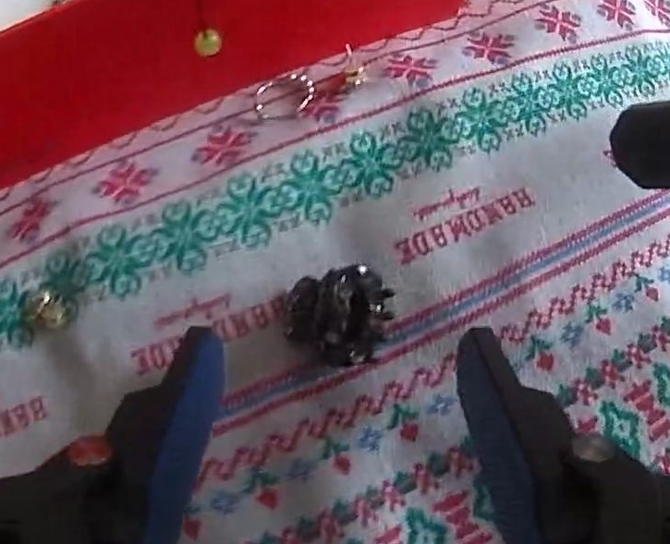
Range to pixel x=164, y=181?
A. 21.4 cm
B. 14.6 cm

B. 14.6 cm

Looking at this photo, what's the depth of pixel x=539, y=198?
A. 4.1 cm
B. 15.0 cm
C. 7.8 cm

B. 15.0 cm

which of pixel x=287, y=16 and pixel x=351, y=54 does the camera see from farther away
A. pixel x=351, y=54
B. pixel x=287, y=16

A. pixel x=351, y=54

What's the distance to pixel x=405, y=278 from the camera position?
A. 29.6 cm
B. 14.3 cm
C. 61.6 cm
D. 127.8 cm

B. 14.3 cm

